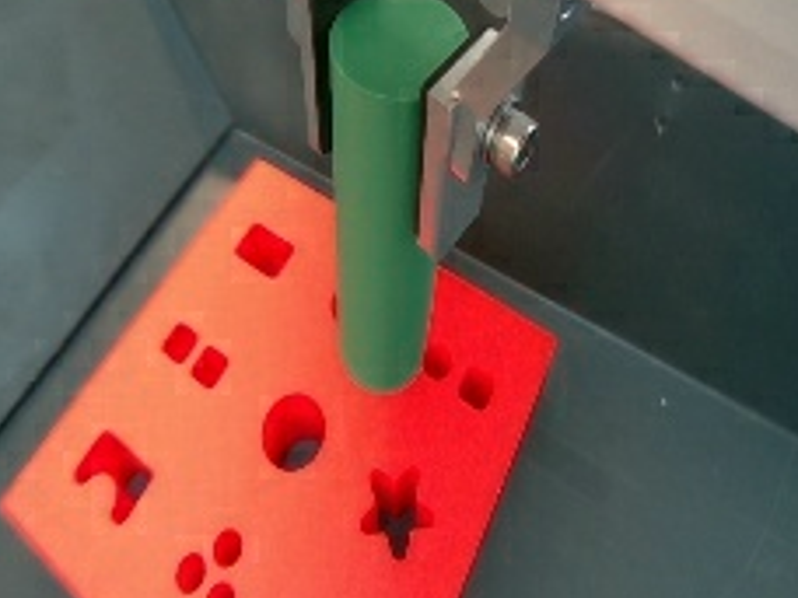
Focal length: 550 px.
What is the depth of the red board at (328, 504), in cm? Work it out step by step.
Real size ≈ 22.7 cm
Edge pixels: (101, 368), (461, 584)
Size in the image = √((461 − 101)² + (584 − 368)²) = 420 px
Depth = focal length × real size ÷ size in the image = 550 × 22.7 ÷ 420 = 29.7 cm
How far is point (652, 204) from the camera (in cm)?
32.2
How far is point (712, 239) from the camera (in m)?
0.312
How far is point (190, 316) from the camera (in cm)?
34.2
